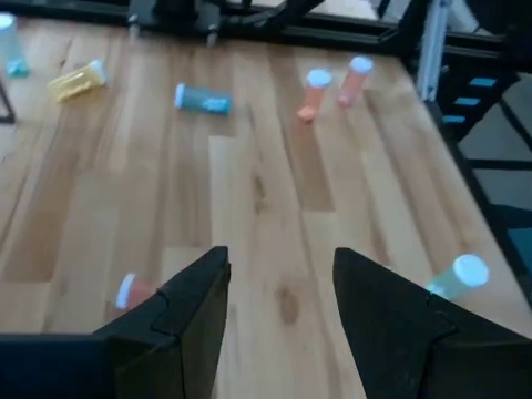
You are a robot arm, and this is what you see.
How far across, left or right, is the pink bottle @ (361, 64) from the jaws? Answer in a sentence.
=> Taken left-right from the claw, the pink bottle @ (361, 64) is located 121 mm to the right.
Robot, how far are your fingertips from the yellow bottle @ (87, 78)? Answer in a sentence.
=> The gap between the jaw tips and the yellow bottle @ (87, 78) is about 401 mm.
With respect to the gripper, is the white cap @ (470, 269) located on the left or on the right? Answer in a sentence.
=> Aligning the TCP with the white cap @ (470, 269) requires a shift to the right.
What distance is the pink bottle @ (361, 64) from the camera at? Answer in a sentence.
=> Seen from the camera, the pink bottle @ (361, 64) lies at a depth of 444 mm.
In this camera frame, is the pink bottle @ (361, 64) above or below where the gripper is pointing, i.e. should it move up or down? Answer in a sentence.
=> Per the wrist feed, pointing the jaws at the pink bottle @ (361, 64) needs a move up.
Based on the wrist camera, what up or down move of the end effector aligns it with the white cap @ (470, 269)? Answer in a sentence.
=> To bring the jaws onto the white cap @ (470, 269) vertically in the wrist view, the gripper should travel 97 mm down.
